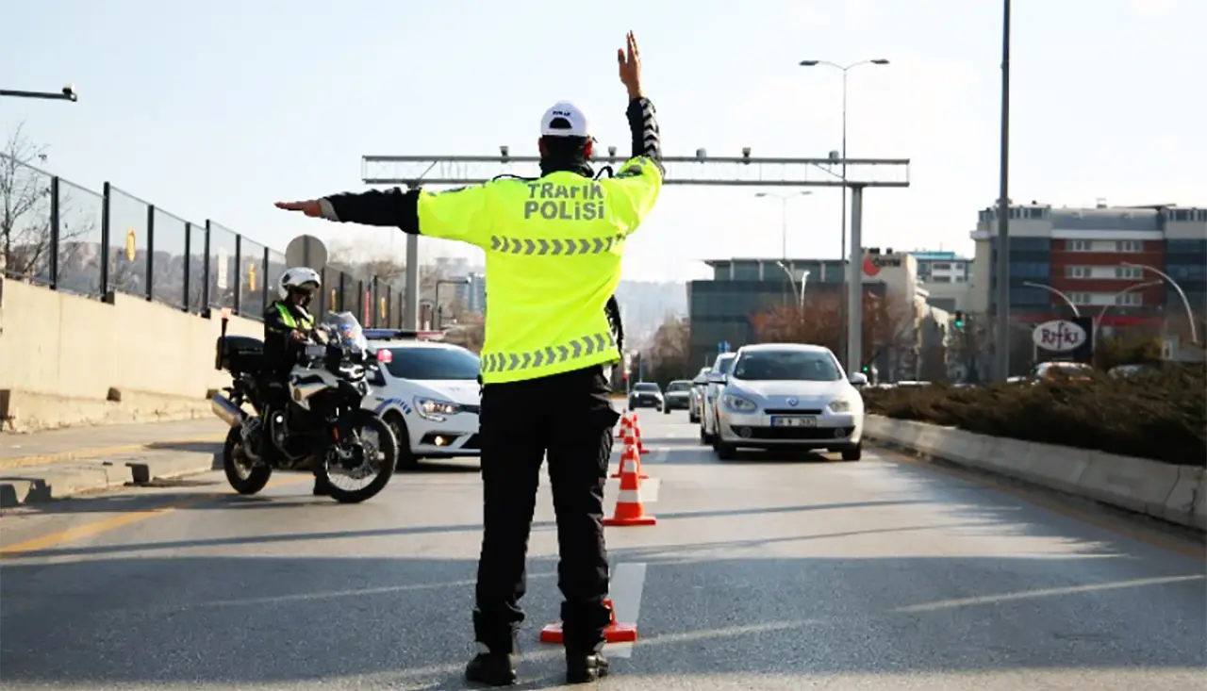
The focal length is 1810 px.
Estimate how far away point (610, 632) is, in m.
7.438
